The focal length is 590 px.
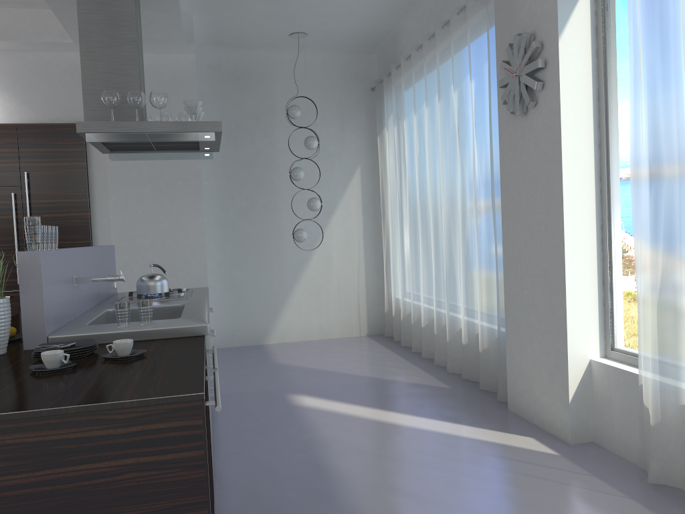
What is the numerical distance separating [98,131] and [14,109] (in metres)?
2.57

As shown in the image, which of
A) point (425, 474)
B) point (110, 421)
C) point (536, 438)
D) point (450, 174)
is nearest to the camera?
point (110, 421)

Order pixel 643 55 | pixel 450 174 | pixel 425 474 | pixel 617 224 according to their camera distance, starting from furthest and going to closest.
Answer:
pixel 450 174 → pixel 617 224 → pixel 425 474 → pixel 643 55

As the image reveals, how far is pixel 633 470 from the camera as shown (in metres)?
3.12

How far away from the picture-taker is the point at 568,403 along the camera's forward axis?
3.52 meters

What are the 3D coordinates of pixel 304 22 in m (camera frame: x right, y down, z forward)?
(-0.39, -2.43, 6.14)

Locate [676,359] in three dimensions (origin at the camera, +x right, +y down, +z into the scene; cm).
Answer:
(158, 49, 281)

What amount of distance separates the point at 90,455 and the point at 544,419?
2.92 meters

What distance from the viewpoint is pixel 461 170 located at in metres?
4.91

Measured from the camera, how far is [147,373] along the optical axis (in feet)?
6.89

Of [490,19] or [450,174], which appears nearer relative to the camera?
[490,19]

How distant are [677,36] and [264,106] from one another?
5.11m

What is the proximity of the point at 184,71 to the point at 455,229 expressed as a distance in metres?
3.20

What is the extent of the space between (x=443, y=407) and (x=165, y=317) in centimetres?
208

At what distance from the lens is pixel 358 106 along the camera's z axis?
7.37 m

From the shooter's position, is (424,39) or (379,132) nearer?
(424,39)

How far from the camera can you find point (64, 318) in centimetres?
306

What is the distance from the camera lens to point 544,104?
3.60 meters

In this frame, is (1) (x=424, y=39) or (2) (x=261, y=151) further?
(2) (x=261, y=151)

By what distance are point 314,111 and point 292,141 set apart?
0.46 m

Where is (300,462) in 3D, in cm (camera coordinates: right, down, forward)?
(-25, 119, 343)

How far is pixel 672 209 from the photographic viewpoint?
276 cm

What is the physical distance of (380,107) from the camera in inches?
279
